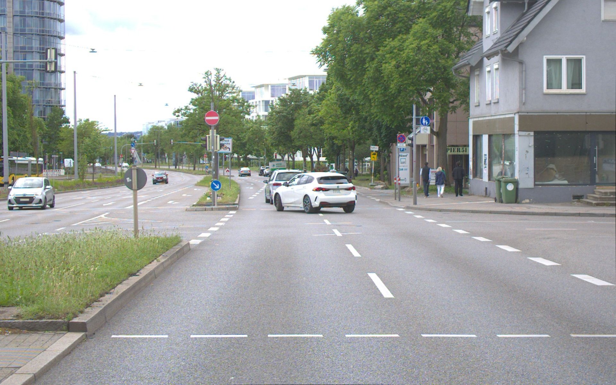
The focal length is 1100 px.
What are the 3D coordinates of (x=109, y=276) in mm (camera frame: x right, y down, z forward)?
(-2262, 1002, 12655)

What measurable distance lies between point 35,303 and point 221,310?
212cm

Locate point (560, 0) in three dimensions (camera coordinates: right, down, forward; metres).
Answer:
(9.93, -7.27, 42.85)

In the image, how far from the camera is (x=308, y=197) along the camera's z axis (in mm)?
39828

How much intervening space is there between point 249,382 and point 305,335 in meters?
2.23

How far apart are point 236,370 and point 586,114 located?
3732 centimetres

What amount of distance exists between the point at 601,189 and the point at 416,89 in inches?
686

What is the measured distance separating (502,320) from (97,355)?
445 centimetres

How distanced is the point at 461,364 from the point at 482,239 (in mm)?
16001

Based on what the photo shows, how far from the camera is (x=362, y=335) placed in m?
10.4

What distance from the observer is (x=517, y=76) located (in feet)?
151

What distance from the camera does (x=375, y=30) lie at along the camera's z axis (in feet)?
200

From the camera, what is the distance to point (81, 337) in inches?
381

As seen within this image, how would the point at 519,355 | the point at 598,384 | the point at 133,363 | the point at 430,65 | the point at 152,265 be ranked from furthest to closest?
the point at 430,65 → the point at 152,265 → the point at 519,355 → the point at 133,363 → the point at 598,384

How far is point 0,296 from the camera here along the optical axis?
11218 millimetres

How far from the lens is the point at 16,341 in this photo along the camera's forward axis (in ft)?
31.0

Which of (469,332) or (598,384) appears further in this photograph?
(469,332)

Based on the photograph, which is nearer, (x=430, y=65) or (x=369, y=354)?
(x=369, y=354)

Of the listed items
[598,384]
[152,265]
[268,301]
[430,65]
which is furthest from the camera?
[430,65]

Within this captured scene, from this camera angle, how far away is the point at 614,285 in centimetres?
1490

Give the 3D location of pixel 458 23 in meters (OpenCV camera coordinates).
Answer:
(8.22, -8.86, 59.36)

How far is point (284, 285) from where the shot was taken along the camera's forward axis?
1436cm
